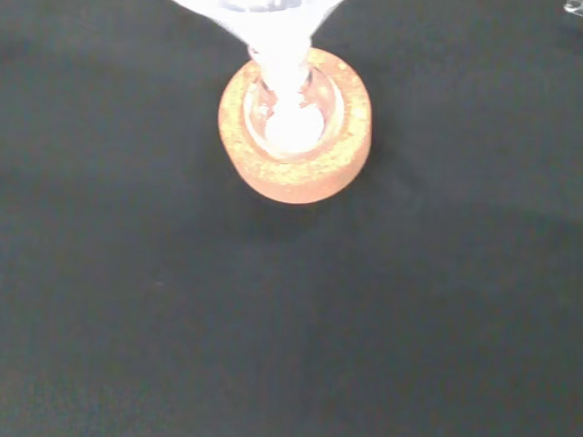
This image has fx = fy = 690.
Depth reading at point (55, 95)?
=> Maybe 40.6 cm.
What is the distance between the camera and point (47, 318)?
=> The camera is 37.0 cm from point (47, 318).
How far is point (47, 318) to point (328, 114)?
=> Approximately 18.0 cm.
what is distance of point (208, 278) to the camera
=> It's 36.7 cm away.
